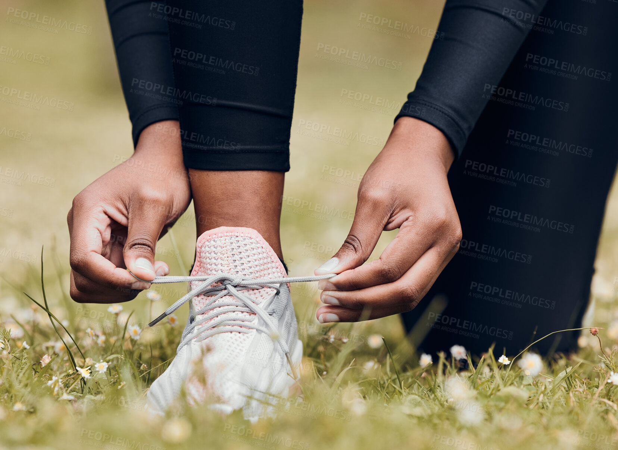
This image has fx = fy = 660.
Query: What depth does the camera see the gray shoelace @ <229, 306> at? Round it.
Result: 56 cm.
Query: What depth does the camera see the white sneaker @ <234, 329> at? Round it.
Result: 54 cm.
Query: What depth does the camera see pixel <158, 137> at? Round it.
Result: 62 cm.
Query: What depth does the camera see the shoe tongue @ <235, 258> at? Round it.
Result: 56 cm.
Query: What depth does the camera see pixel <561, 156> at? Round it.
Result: 68 cm.
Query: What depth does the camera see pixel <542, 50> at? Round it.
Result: 66 cm.
